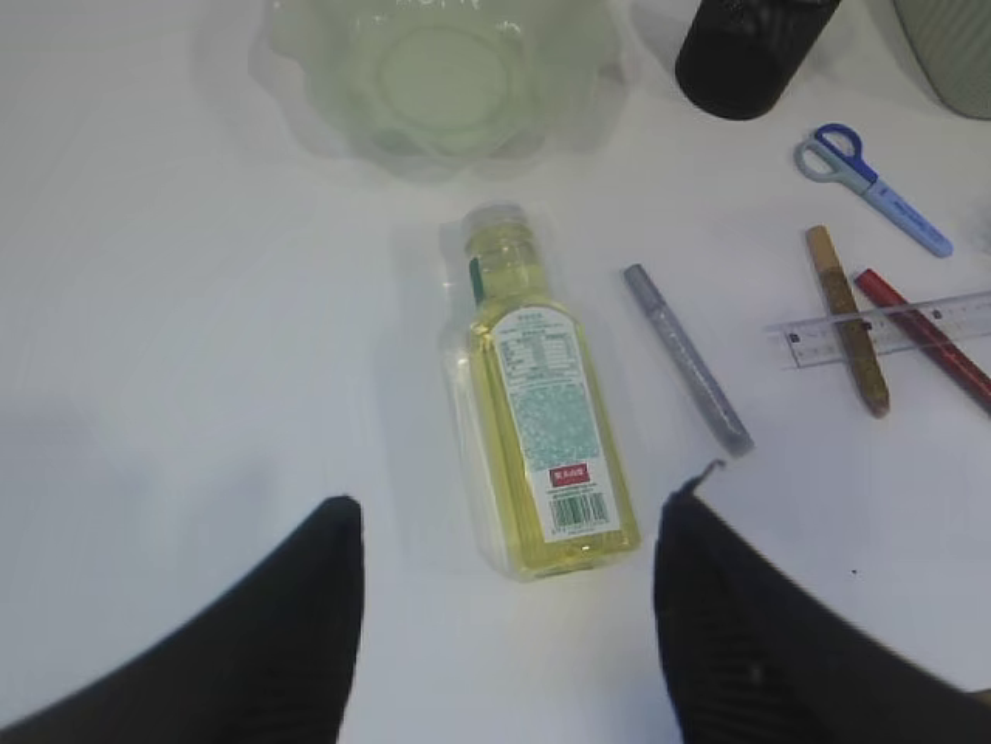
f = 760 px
Before I go further, how long is the bottle? -> Roughly 203 millimeters at its longest.
need distance the bottle at (534, 413) to the silver glue stick at (685, 355) -> I'd say 126 millimeters.
Determine the physical width of the bottle. -> Around 61 millimeters, I'd say.
Which one is deeper in the image, the bottle or the wavy green plate? -> The wavy green plate.
